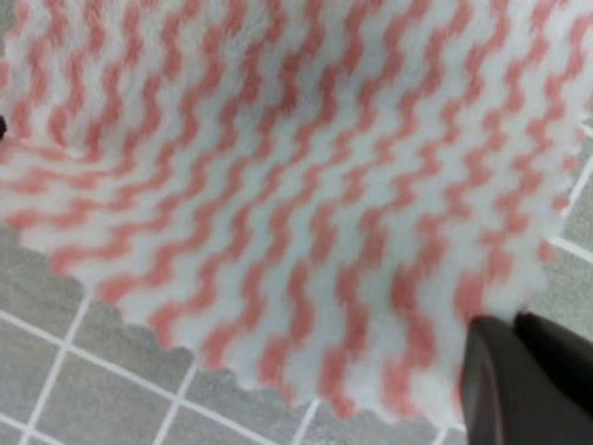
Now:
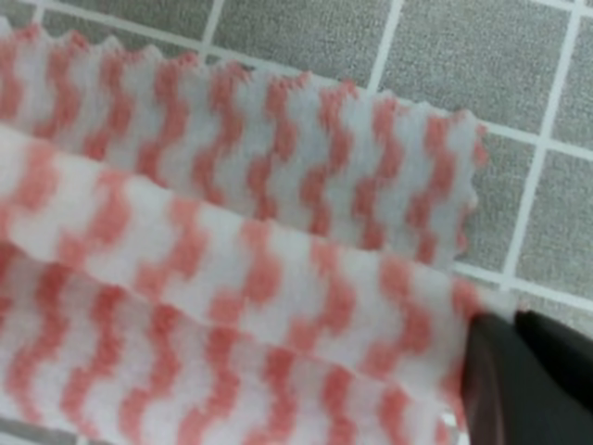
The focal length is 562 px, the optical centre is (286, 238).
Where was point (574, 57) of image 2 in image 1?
out of view
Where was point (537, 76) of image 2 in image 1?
out of view
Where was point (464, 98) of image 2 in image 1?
out of view
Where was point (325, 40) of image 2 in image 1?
out of view
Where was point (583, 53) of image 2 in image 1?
out of view
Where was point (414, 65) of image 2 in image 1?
out of view
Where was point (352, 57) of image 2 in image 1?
out of view
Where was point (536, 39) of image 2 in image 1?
out of view
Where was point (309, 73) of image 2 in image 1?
out of view
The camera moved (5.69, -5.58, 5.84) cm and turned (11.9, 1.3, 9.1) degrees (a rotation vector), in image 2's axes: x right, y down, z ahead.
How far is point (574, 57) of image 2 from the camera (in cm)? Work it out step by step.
Same point in image 1: out of view, so can't triangulate
Estimated depth ≈ 15.5 cm
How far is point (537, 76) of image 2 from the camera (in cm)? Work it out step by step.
Same point in image 1: out of view, so can't triangulate
Estimated depth ≈ 15.5 cm
